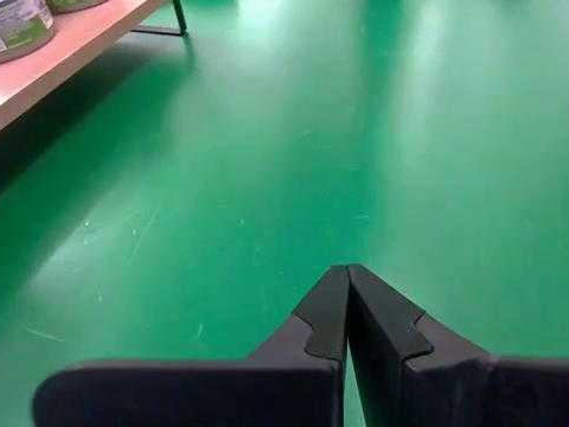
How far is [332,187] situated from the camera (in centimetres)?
22.6

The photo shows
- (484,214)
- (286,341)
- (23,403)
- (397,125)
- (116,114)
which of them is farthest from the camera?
(116,114)

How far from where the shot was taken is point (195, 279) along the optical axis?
0.633ft

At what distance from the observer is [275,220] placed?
214 mm

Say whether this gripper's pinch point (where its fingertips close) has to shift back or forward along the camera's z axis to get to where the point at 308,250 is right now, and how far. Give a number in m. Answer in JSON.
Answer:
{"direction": "forward", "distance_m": 0.089}

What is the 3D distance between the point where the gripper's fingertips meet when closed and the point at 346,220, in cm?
10.2

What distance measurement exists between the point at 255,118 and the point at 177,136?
5.6cm

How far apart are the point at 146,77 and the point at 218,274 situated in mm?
218

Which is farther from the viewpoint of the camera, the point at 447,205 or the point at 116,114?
the point at 116,114

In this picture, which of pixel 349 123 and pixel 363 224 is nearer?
pixel 363 224

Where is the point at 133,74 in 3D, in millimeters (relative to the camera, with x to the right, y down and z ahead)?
(-129, -120, 340)

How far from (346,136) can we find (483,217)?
0.102 meters

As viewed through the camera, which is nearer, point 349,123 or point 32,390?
point 32,390

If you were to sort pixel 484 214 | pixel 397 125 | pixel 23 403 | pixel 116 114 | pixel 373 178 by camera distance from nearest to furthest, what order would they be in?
pixel 23 403 < pixel 484 214 < pixel 373 178 < pixel 397 125 < pixel 116 114

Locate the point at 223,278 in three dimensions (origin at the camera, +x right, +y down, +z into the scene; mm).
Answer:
(-30, 32, 192)

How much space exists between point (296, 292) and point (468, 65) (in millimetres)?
248

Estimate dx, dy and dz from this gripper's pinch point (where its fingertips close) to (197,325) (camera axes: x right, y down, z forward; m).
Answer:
(-0.058, 0.031, 0.068)

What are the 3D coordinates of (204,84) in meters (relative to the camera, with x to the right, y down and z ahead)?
(-0.064, -0.105, 0.319)

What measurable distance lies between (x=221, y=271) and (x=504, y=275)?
0.453 feet

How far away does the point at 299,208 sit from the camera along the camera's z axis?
218mm

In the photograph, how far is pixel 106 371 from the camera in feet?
0.116

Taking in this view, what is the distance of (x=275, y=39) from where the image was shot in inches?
14.31

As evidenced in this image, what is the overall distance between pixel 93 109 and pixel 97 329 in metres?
0.193

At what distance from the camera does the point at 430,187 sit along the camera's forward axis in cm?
21.8

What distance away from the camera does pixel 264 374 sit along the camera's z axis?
3.5 cm

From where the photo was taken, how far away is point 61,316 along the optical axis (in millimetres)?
187

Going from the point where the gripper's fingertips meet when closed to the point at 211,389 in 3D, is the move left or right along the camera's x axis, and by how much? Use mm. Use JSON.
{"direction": "left", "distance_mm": 25}
